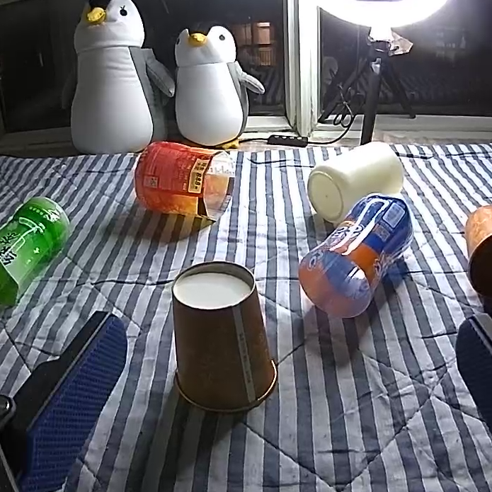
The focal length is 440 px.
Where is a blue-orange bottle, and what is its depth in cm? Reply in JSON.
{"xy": [355, 257], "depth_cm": 33.4}
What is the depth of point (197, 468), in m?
0.222
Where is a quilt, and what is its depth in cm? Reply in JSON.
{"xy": [359, 469], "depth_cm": 22.1}
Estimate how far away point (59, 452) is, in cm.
7.2
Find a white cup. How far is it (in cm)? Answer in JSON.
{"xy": [355, 177], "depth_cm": 45.7}
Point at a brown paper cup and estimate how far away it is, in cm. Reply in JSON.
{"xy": [222, 338], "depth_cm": 24.7}
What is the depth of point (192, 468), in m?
0.221
